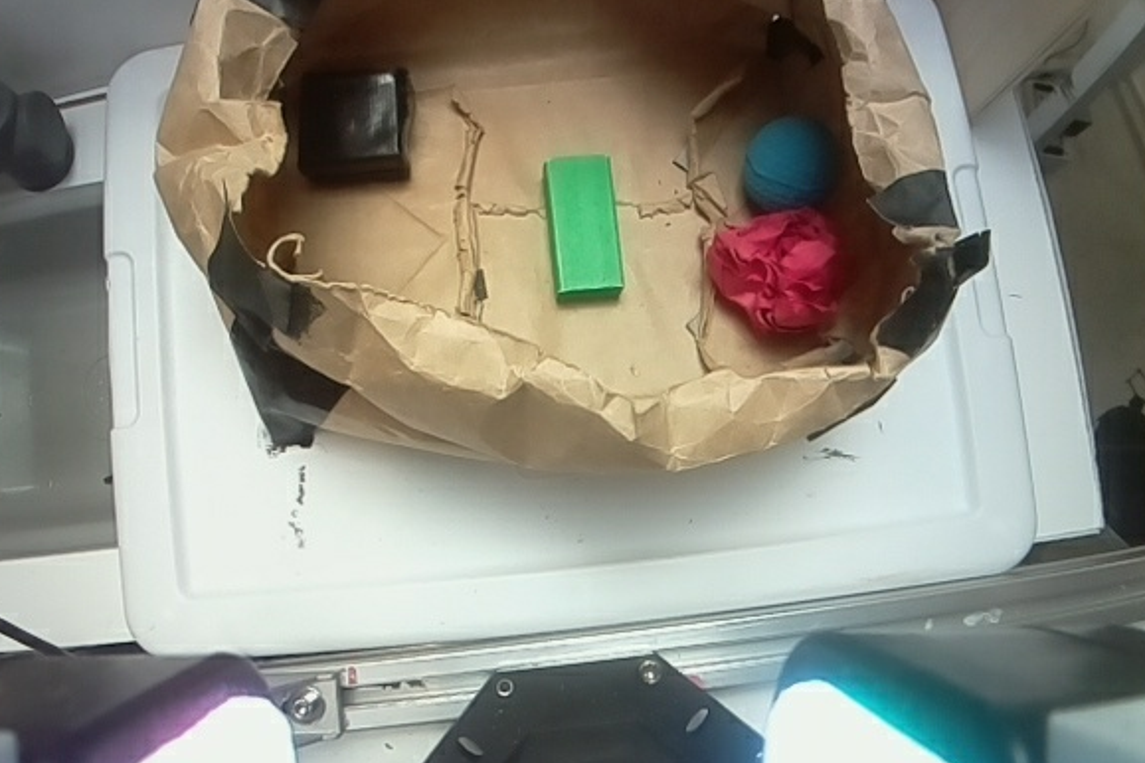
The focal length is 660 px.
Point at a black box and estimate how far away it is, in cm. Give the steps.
Location: (354, 121)
Edges: (352, 72), (357, 182)
Span in pixels = √((357 - 352)² + (182 - 72)²) = 110 px
Physical span ≈ 5.0 cm
Depth = focal length × physical span / span in pixels = 660 × 5.0 / 110 = 30.0 cm
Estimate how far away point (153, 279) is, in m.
0.300
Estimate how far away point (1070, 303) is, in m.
0.281
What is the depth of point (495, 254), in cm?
29.2
